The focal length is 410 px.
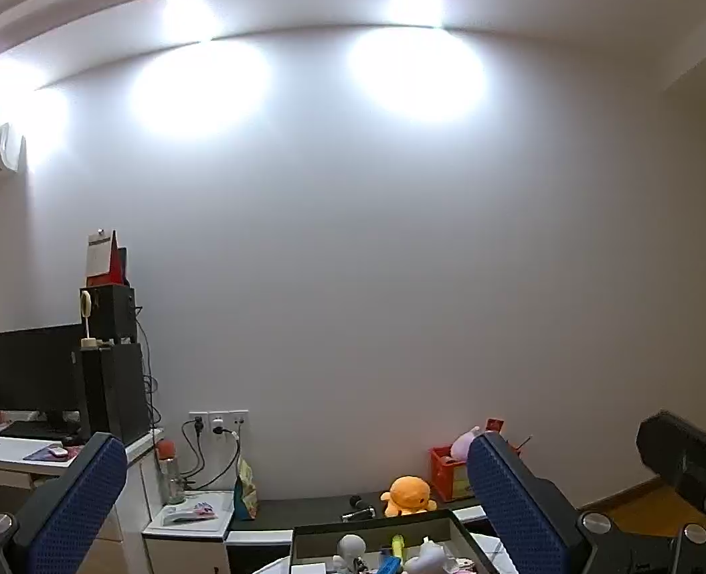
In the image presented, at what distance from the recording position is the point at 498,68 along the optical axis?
1.86 metres

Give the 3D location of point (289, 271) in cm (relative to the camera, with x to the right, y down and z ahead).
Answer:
(-25.1, -6.2, 162.6)

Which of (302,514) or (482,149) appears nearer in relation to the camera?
(302,514)

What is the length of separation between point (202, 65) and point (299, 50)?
0.47m

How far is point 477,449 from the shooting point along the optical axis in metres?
0.10

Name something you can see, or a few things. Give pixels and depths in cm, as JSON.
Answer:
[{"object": "low black-and-white bench", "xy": [304, 508], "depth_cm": 141.5}, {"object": "monitor", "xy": [36, 378], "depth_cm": 128.9}, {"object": "red box", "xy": [448, 471], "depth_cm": 139.9}, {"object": "orange plush", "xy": [409, 495], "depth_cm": 128.7}]

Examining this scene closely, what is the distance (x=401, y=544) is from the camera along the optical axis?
58.1 cm

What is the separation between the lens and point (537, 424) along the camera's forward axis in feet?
5.50

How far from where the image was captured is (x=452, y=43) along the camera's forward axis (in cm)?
184.4

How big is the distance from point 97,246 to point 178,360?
56.3cm

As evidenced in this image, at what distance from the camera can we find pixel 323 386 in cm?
159.0

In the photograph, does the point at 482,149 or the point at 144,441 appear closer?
the point at 144,441

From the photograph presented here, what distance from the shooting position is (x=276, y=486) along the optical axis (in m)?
1.52

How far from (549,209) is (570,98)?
2.421 ft

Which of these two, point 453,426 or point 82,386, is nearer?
point 82,386

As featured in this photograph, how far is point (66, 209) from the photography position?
1.55 m

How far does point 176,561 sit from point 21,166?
1999 millimetres

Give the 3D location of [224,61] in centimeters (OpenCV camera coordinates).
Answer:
(-57.6, -109.9, 171.0)
